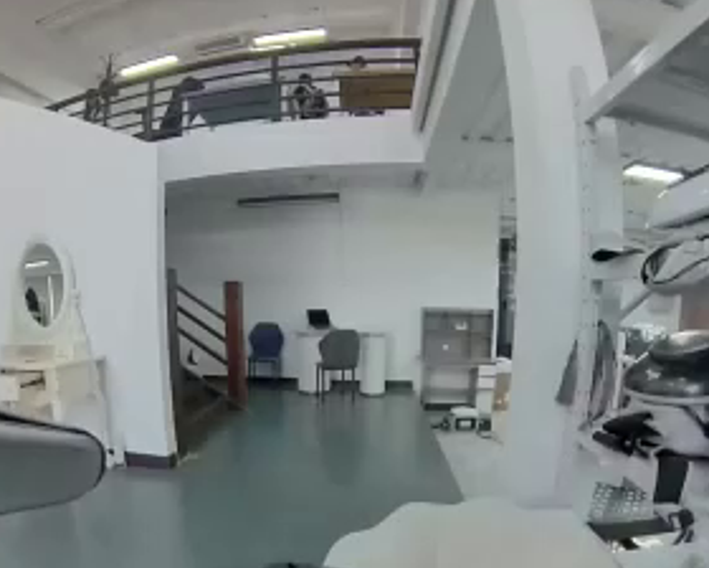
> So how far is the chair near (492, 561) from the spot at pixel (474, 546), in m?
Just about 0.07 metres.
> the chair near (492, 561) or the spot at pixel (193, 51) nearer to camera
The chair near (492, 561).
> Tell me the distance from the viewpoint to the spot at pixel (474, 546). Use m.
Looks like 0.88 metres.
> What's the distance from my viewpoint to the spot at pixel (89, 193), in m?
I'd estimate 2.11 metres.
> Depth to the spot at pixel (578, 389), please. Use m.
About 0.94 metres.
